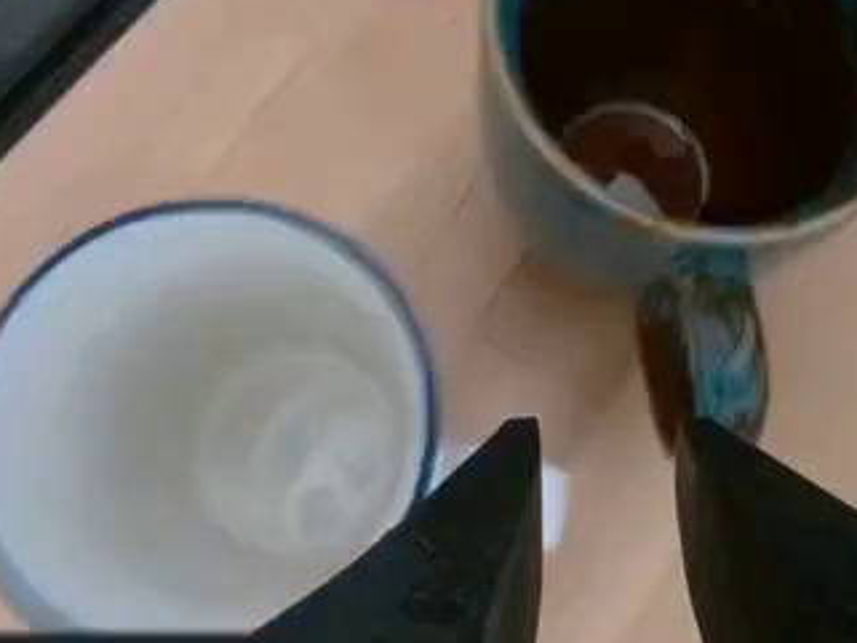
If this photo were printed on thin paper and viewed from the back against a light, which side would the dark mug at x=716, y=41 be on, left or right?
Left.
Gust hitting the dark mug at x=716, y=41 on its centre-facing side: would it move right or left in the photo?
Right.
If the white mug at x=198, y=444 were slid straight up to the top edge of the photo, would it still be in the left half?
Yes.
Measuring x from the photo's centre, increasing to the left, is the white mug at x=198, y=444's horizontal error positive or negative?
Positive.
